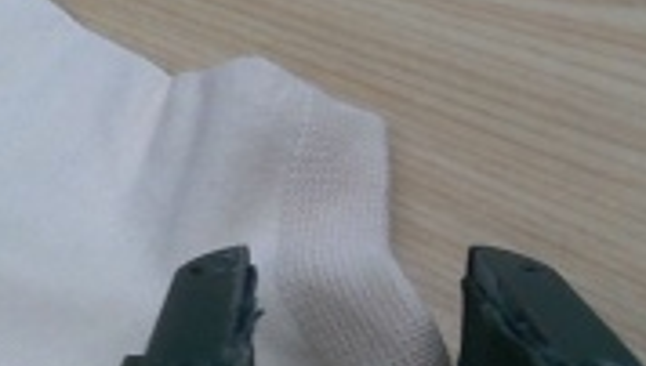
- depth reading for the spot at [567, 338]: 7.6 cm
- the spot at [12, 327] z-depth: 11.5 cm
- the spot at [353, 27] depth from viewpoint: 16.4 cm
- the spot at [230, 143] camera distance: 12.7 cm
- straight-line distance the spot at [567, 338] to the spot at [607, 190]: 6.4 cm
